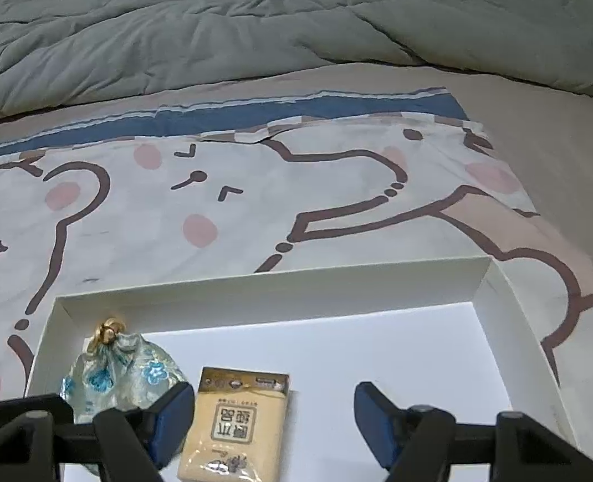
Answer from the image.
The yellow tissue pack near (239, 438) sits twenty-one centimetres from the camera.
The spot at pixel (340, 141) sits forty-five centimetres from the camera.
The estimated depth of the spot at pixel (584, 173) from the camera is forty-seven centimetres.
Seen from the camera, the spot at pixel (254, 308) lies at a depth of twenty-eight centimetres.
